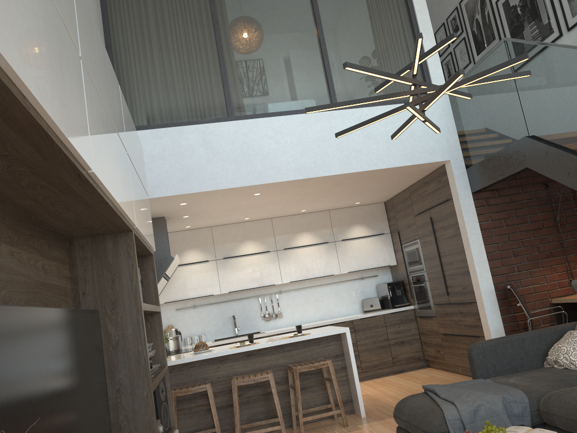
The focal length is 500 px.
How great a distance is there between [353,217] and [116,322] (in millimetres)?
5276

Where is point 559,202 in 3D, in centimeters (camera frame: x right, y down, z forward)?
(293, -15, 539)

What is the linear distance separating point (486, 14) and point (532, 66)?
9.06ft

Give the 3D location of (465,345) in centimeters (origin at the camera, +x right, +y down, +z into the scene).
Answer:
(201, 147, 570)

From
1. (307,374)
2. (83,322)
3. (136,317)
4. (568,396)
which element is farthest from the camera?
(307,374)

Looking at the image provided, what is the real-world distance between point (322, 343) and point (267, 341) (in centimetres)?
57

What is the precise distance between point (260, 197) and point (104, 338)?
3.41 meters

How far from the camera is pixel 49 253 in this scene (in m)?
2.13

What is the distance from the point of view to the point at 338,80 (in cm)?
547

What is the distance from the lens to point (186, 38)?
208 inches

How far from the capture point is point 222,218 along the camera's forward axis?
653cm

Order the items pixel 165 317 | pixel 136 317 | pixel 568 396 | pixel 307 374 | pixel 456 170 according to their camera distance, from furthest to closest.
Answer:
pixel 165 317 → pixel 456 170 → pixel 307 374 → pixel 568 396 → pixel 136 317

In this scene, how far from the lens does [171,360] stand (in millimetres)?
4657

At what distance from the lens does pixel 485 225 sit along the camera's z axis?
5.37 m

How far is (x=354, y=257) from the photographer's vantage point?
7.23 m

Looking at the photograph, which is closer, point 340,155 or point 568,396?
point 568,396

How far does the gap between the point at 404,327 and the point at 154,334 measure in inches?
172

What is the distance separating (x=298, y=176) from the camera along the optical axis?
514 centimetres

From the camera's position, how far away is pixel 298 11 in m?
5.56

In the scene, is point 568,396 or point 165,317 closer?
point 568,396

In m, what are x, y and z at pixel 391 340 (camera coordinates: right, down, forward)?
(1.40, 1.69, 6.81)

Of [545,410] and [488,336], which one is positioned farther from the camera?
[488,336]

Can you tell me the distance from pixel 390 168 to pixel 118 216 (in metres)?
3.77
